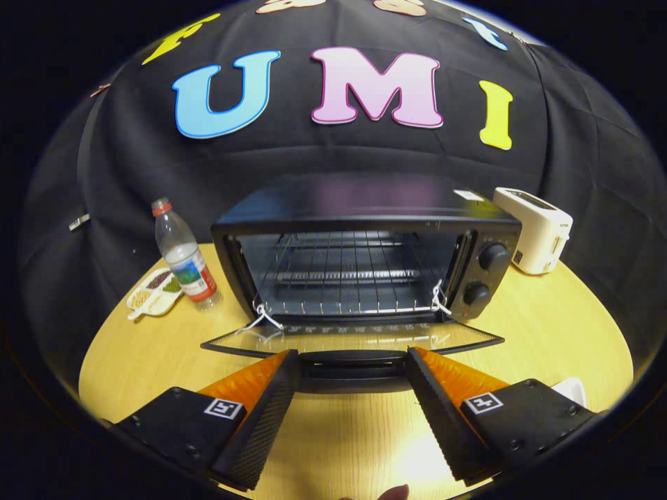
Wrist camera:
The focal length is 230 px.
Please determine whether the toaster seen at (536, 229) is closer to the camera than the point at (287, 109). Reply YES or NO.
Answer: YES
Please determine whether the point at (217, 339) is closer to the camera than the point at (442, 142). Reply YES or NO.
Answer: YES
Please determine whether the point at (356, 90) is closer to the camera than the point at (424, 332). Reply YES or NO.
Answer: NO
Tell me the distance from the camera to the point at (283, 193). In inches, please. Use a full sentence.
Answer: The point at (283, 193) has a depth from the camera of 11.7 in.
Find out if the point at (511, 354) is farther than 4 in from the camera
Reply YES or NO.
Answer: YES
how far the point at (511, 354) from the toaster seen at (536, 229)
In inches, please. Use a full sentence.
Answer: The Euclidean distance from the point at (511, 354) to the toaster seen at (536, 229) measures 11.3 in.
